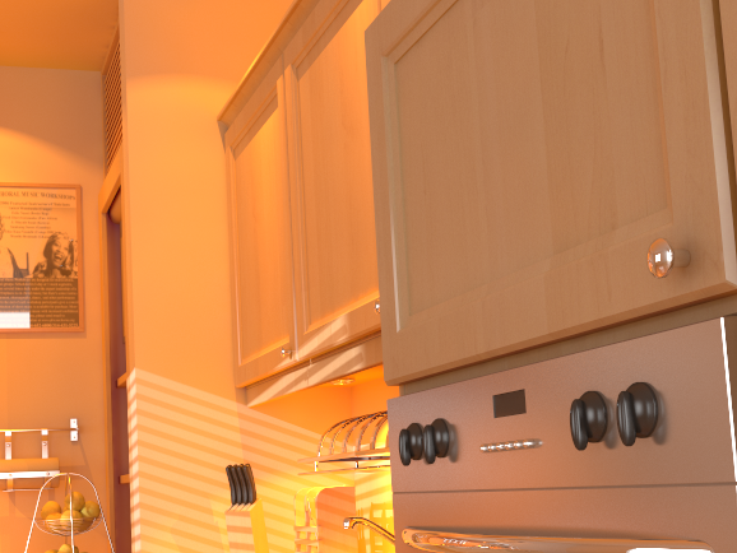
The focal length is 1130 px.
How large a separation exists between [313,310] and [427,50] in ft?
4.22

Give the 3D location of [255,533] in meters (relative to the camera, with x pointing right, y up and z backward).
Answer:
(-0.28, -0.65, -2.82)

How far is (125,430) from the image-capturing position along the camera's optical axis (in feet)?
11.8

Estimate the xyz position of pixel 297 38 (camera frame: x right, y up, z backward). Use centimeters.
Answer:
(-16, 52, -250)

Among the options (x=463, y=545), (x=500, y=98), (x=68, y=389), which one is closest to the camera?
(x=463, y=545)

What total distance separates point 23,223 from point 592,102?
3017mm

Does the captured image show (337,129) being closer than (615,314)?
No

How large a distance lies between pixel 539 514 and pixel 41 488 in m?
2.50

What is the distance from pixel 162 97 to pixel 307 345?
1055mm

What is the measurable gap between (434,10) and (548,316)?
0.39m

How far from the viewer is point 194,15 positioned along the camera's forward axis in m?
3.20

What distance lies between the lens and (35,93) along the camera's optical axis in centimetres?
371

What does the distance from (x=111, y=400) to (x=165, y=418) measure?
65 cm

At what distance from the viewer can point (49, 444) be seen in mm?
3502

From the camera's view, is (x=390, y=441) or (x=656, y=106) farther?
(x=390, y=441)

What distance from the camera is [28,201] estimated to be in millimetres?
3627

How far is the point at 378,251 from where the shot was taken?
1267 mm

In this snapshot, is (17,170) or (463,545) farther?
(17,170)

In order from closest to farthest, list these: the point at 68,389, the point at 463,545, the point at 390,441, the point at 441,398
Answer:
the point at 463,545
the point at 441,398
the point at 390,441
the point at 68,389

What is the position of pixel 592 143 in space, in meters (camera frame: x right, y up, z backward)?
(0.17, 0.10, -0.87)

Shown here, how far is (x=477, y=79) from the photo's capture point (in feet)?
3.48

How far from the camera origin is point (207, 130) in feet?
10.3

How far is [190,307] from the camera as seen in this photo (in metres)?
3.03
